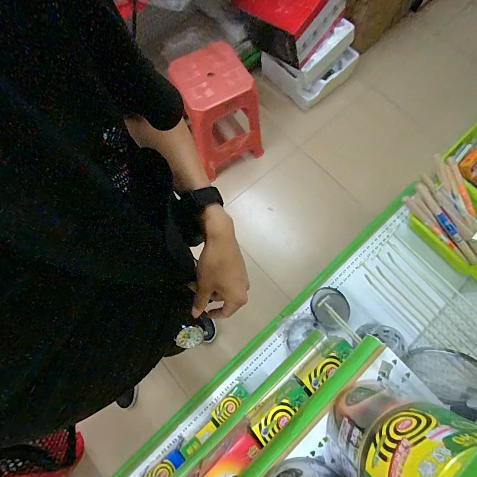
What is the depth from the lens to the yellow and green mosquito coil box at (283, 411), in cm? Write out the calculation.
Opposite edges: (303, 386), (254, 438)
Real span across the view ≈ 15.2 cm
Apparent span = √((303 − 254)² + (438 − 386)²) = 71 px
Focal length ≈ 290 px
Depth = focal length × real span / apparent span = 290 × 15.2 / 71 = 62.1 cm
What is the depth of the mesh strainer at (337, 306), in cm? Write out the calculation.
Opposite edges: (329, 286), (329, 330)
Real span across the view ≈ 17.0 cm
Apparent span = 330 − 286 = 44 px
Depth = focal length × real span / apparent span = 290 × 17.0 / 44 = 112.0 cm
